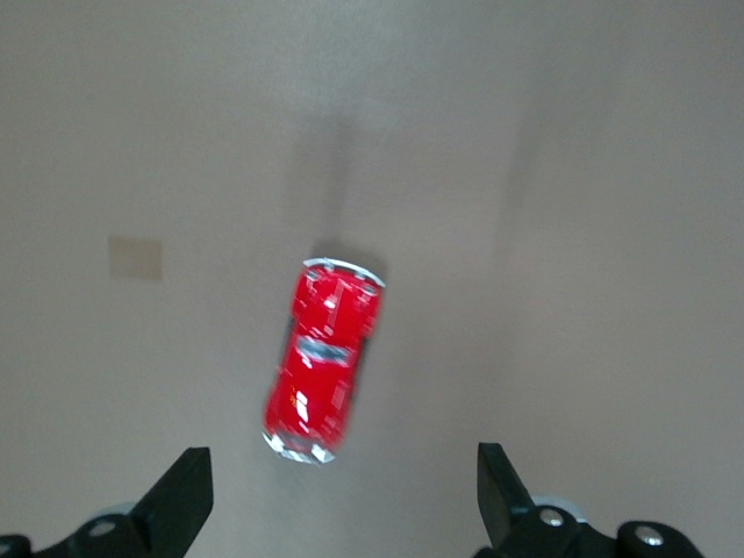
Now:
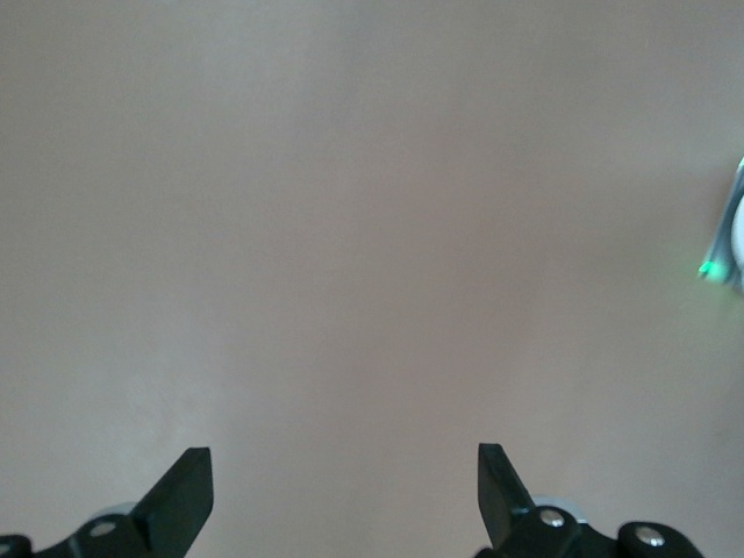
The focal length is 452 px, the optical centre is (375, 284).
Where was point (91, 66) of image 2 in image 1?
[49, 380]
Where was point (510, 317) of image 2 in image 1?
out of view
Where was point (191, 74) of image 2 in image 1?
[181, 375]
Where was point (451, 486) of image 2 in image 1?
out of view
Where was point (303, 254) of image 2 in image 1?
out of view
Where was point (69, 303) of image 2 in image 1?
out of view
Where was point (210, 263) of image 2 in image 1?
out of view
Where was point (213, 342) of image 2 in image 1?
out of view
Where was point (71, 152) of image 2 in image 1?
[32, 489]
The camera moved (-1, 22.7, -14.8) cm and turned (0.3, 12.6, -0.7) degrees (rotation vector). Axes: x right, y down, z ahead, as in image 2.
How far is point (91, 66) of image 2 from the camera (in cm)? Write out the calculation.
Same point in image 1: (49, 380)
Lens distortion: small
Corrected for the turn = (49, 380) rotated by (-0.3, -12.6, 0.7) degrees = (-136, 399)
Parallax in y = 399 - 66 = 333 px
Pixels from centre = 399 - 284 = 115 px
Depth = (focal length * move down - pixels from centre * move ahead) / parallax = (452 * 22.7 - 115 * (-14.8)) / 333 = (10260.4 - (-1702)) / 333 = 11962.4 / 333 = 35.9 cm
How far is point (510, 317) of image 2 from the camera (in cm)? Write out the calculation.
Same point in image 1: out of view, so can't triangulate
Estimated depth: about 48.5 cm
